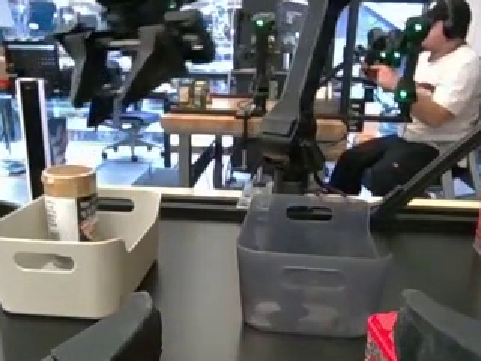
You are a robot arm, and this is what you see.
Question: Of the right or left border of the picture, which does the white tray located at (62, 279) sit nearer to?
Answer: left

Question: Say the grey bin located at (314, 268) is blown leftward. Does it drift toward the middle or the edge of the image?
Answer: the middle

Question: To slide the white tray located at (62, 279) toward the centre of the photo, which side of it should you push on, left or right?
Answer: left

Question: If an object at the centre and the grey bin located at (314, 268) were listed from left to right, would the grey bin located at (314, 268) be listed after or before the centre object?
Answer: after

